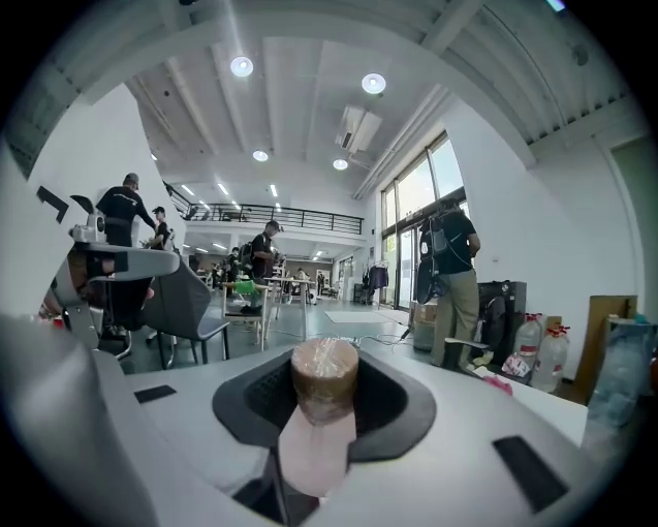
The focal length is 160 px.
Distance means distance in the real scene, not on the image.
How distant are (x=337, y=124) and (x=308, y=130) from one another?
1.09m

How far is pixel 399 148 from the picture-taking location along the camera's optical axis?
3.97 m

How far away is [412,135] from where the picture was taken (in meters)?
3.46

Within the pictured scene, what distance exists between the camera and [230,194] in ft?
19.80

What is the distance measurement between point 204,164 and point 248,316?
26.332 feet

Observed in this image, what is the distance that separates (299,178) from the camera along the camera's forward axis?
6268 mm

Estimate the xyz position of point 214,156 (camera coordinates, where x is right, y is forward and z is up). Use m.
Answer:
(-5.081, 5.216, 4.768)

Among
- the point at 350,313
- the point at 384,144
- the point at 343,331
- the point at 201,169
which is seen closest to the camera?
the point at 343,331

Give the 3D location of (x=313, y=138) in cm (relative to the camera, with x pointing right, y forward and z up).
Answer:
(-58.6, 500.1, 472.2)

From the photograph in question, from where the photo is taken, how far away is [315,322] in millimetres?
2850

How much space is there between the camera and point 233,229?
18.615 ft

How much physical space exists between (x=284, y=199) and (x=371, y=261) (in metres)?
4.56

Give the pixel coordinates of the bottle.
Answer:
[323, 381]

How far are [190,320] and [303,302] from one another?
1.36 metres

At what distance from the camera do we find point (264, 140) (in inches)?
197.64

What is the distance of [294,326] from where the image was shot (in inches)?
98.84

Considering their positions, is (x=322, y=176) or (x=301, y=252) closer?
(x=322, y=176)

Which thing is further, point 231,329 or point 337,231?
point 337,231
